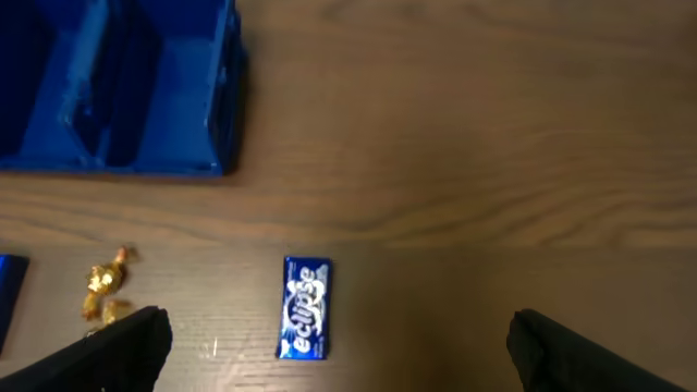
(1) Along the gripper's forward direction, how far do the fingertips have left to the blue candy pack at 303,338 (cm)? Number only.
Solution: 11.1
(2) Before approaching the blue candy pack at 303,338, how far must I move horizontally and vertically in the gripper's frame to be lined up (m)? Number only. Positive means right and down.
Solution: [-0.035, 0.144]
